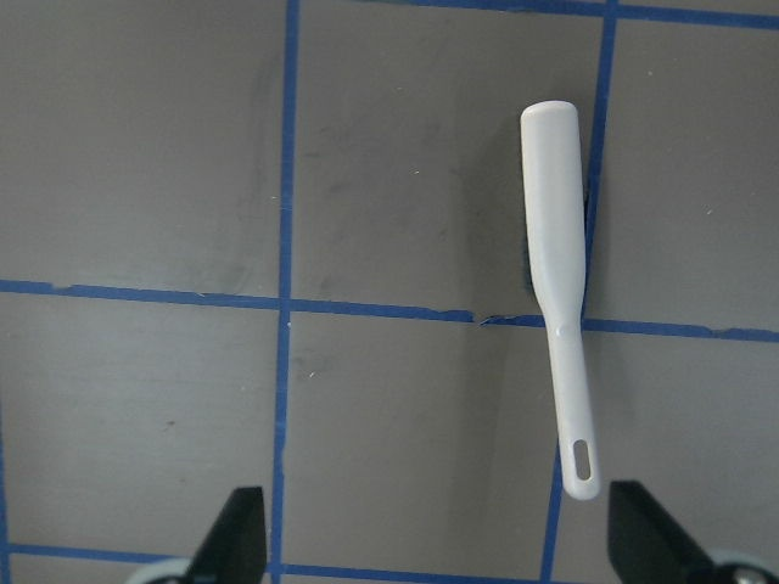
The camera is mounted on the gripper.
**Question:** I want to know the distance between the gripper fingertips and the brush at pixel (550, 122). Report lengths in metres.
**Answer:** 0.297 m

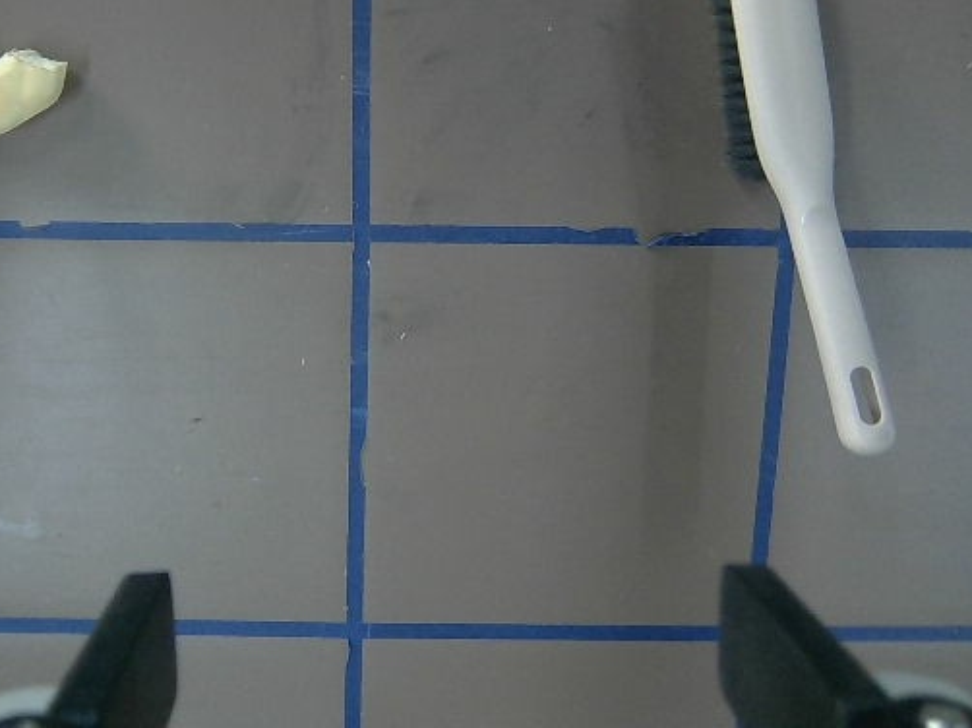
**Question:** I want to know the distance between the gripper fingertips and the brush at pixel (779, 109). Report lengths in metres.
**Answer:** 0.357 m

